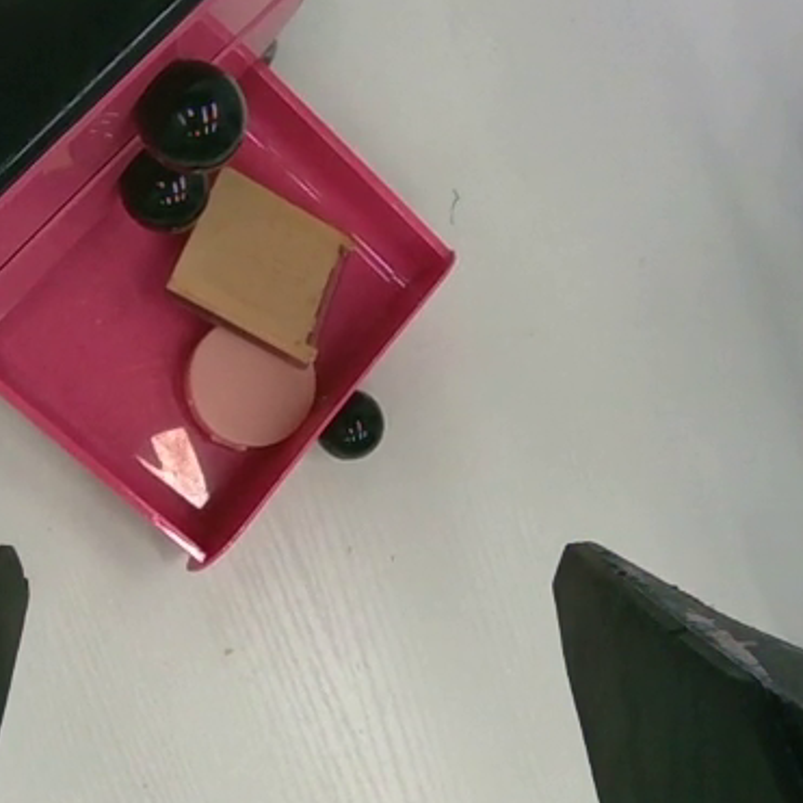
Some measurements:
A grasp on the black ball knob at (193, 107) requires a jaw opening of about 29 mm.
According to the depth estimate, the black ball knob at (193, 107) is 251 mm from the camera.
